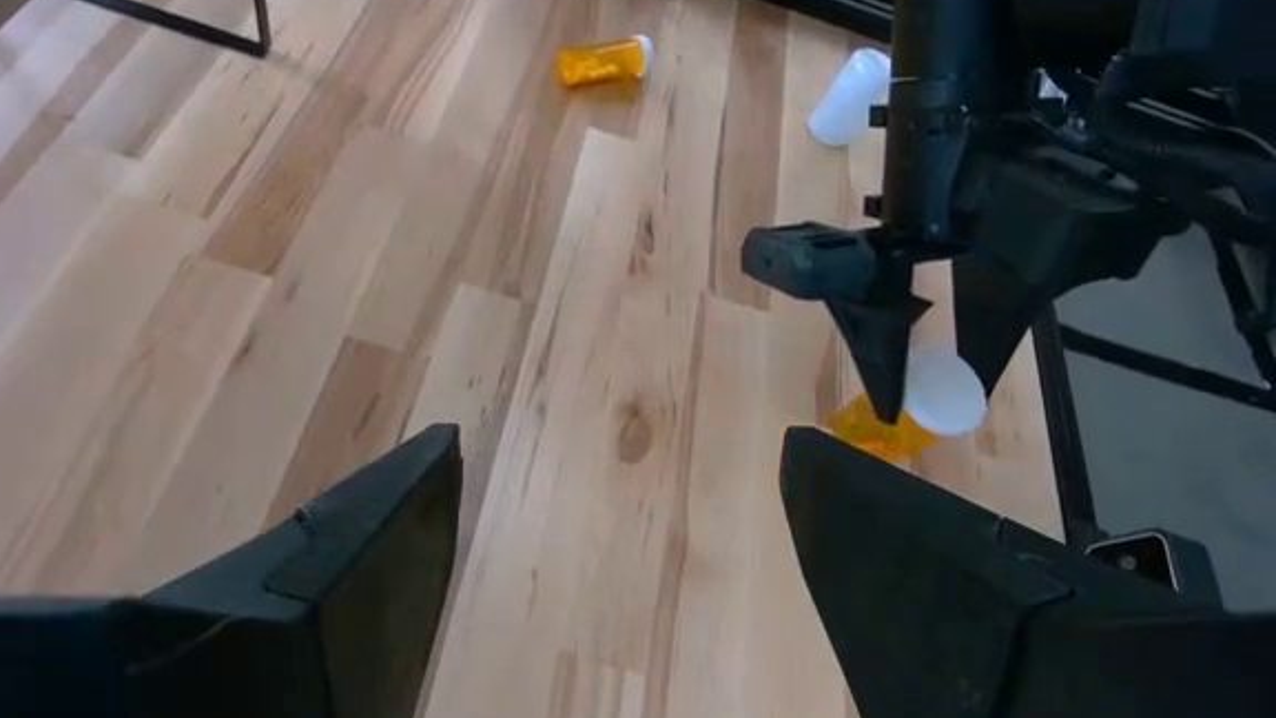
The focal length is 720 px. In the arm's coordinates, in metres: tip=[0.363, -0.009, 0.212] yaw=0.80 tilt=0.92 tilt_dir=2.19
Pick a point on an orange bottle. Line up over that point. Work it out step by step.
Orange bottle: at (619, 60)
Spot straight below the gripper: (477, 661)
Offset right in the image ≈ 0.070 m
Offset up in the image ≈ 0.370 m
Image right, in the arm's axes = (cos(yaw), sin(yaw)) = (cos(0.80), sin(0.80)) = (0.697, 0.717)
Image up, in the arm's axes = (-sin(yaw), cos(yaw)) = (-0.717, 0.697)
Move = offset right × image right + offset up × image up = 0.070 × (0.697, 0.717) + 0.370 × (-0.717, 0.697) = (-0.216, 0.308) m
Target = tip + move = (0.363, -0.009) + (-0.216, 0.308) = (0.147, 0.299) m
Distance to move = √((-0.216)² + 0.308²) = 0.376 m
Lined up before moving (within 0.02 m)? 0.376 ≥ 0.02, so no
